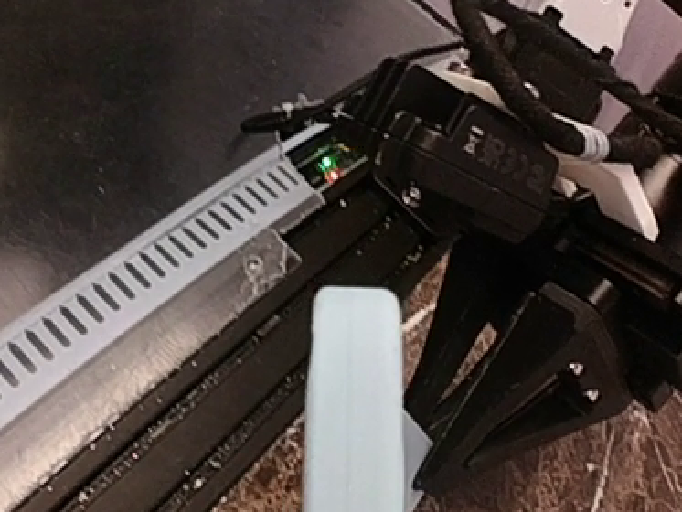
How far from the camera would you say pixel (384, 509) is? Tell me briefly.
The camera is 2.6 inches from pixel (384, 509).
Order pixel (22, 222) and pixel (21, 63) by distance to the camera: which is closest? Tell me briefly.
Pixel (22, 222) is the nearer one.
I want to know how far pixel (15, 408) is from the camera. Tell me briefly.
It's 9.7 inches away.
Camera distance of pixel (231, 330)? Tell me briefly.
I'd estimate 12.6 inches.
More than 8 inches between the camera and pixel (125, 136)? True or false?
true
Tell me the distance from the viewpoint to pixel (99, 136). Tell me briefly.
Estimated at 13.8 inches.
